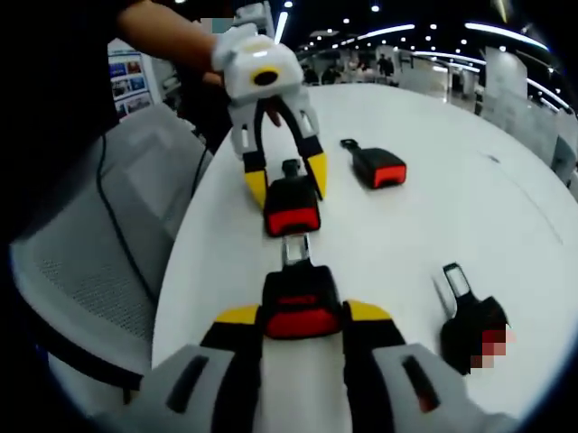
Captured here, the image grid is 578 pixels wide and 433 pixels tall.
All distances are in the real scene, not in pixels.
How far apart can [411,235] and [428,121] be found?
18.97 inches

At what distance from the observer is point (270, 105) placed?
0.206 meters

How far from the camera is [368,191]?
0.682 feet

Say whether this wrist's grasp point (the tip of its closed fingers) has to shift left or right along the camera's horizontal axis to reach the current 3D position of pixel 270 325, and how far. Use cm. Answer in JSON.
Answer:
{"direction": "left", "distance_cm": 1.9}

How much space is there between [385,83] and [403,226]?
5.748 meters

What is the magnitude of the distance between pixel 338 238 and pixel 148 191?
26.4 cm

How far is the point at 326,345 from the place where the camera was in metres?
0.105

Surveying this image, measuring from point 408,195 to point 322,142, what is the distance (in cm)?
19.4

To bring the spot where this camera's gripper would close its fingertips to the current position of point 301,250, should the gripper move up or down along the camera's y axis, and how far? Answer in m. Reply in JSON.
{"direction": "up", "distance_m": 0.038}

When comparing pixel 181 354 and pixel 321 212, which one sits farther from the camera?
pixel 321 212

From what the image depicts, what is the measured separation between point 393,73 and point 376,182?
575.9 cm

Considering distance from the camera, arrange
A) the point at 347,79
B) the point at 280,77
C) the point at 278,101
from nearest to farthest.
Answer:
the point at 280,77 < the point at 278,101 < the point at 347,79

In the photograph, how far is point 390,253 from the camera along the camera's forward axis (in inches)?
5.74

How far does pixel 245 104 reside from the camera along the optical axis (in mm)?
172

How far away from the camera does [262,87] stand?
0.474 feet

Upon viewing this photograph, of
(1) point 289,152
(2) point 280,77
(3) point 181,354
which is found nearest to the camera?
(3) point 181,354

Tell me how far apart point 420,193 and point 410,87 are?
1.747m

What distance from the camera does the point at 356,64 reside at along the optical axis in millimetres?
3852

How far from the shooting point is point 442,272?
0.393ft

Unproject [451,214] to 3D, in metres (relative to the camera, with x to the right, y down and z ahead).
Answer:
(0.172, -0.008, 0.160)

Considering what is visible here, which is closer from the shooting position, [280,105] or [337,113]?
[280,105]

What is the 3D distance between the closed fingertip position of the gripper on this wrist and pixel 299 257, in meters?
0.042

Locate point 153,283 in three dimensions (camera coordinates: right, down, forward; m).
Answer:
(-0.169, 0.074, 0.171)

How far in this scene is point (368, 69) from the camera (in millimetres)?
3759

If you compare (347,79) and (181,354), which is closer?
(181,354)

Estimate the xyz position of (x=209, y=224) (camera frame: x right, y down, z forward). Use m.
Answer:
(-0.105, 0.003, 0.215)

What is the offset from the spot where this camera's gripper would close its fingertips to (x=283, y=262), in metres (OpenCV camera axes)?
(-0.014, -0.029, 0.024)
